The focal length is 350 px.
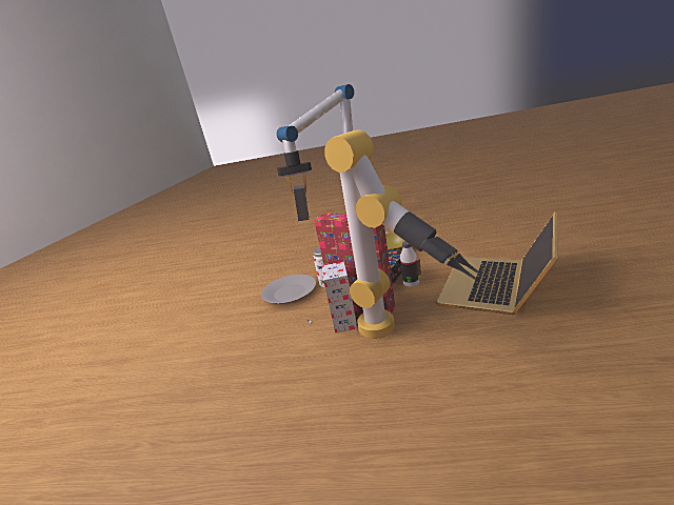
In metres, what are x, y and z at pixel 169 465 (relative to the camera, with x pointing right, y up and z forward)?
(-0.348, -0.442, 0.722)

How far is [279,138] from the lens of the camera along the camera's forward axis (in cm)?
141.6

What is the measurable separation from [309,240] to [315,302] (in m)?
0.617

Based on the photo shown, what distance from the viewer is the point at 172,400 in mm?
896

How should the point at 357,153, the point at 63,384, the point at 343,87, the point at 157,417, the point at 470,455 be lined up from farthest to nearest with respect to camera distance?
1. the point at 343,87
2. the point at 63,384
3. the point at 157,417
4. the point at 357,153
5. the point at 470,455

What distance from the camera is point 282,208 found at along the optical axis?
2439 mm

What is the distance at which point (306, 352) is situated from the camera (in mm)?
970

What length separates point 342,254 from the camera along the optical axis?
103.4cm

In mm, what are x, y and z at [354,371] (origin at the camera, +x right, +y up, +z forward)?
(43, -299, 871)

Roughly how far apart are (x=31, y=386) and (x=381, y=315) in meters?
1.085

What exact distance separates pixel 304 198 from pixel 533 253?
0.878 metres

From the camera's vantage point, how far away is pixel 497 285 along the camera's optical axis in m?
1.079

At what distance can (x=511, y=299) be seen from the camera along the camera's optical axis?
3.299ft

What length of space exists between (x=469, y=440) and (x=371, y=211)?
505mm

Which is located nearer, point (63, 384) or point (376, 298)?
point (376, 298)

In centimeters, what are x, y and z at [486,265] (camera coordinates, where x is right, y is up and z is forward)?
(51.5, -4.6, 120.4)

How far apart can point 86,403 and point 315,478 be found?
70.6cm

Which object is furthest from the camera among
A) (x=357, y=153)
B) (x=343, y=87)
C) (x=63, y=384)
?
(x=343, y=87)

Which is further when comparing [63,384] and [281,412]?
[63,384]

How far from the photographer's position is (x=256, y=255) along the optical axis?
67.74 inches

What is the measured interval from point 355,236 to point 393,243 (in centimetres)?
67.2

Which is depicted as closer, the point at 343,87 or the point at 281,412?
the point at 281,412

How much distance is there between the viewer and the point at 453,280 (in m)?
1.156
